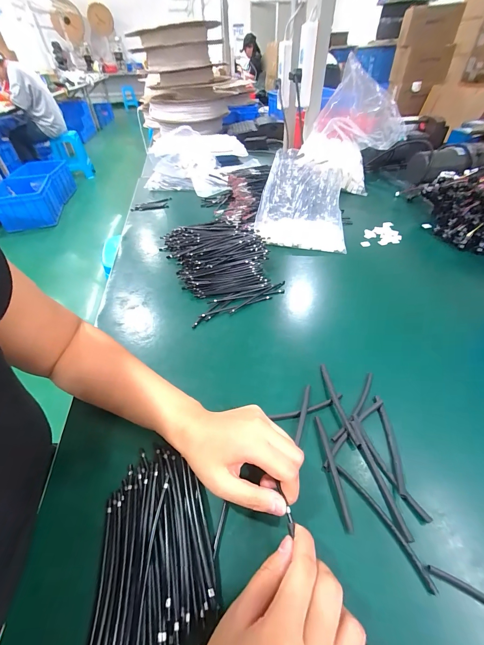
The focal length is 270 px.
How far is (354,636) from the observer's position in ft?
0.563

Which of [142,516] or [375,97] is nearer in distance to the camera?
[142,516]

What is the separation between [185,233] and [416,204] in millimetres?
682

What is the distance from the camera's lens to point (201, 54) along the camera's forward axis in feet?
3.914

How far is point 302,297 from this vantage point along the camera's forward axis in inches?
23.35

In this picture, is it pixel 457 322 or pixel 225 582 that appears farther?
pixel 457 322

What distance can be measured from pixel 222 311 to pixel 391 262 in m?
0.429

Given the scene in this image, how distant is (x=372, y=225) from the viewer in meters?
0.682

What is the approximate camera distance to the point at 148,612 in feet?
0.714

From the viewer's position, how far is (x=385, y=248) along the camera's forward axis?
0.634 metres

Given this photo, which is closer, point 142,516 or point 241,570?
point 241,570

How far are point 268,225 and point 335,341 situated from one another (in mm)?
316

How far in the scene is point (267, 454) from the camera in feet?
0.797

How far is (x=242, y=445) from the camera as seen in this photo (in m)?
0.247

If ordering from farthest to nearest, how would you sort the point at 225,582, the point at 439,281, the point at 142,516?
the point at 439,281
the point at 142,516
the point at 225,582

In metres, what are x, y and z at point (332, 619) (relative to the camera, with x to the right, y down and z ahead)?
(0.058, 0.189, 0.171)

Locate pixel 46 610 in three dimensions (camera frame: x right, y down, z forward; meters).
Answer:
(-0.161, 0.238, 0.222)

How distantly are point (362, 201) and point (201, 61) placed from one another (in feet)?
3.486

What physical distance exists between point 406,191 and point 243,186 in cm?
52.4

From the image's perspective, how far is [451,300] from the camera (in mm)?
599

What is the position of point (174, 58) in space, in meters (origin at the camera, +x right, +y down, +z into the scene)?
(-0.298, -1.166, 1.188)

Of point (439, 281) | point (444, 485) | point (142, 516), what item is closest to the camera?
point (142, 516)

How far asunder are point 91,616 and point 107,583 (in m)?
0.021
